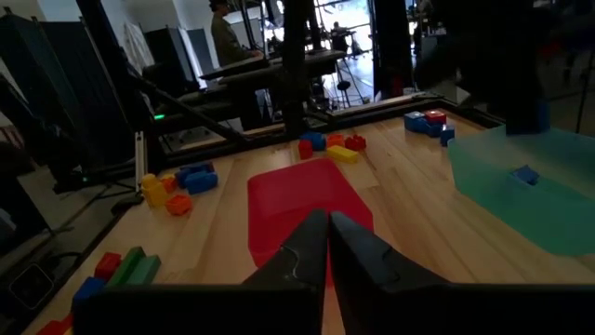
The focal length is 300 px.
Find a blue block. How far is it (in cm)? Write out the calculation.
Location: (201, 181)
Opposite edges: (186, 185), (217, 178)
Apparent size = √((217 - 186)² + (185 - 178)²) = 32 px
Real size ≈ 6.2 cm
Distance from the camera = focal length · real size / apparent size = 300 · 6.2 / 32 = 58.1 cm
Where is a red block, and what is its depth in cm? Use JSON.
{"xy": [178, 205], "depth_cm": 52.7}
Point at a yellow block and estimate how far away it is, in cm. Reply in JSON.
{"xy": [339, 153], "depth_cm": 58.9}
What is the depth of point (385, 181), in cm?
48.5
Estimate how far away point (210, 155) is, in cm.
76.6
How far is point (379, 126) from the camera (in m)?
0.725
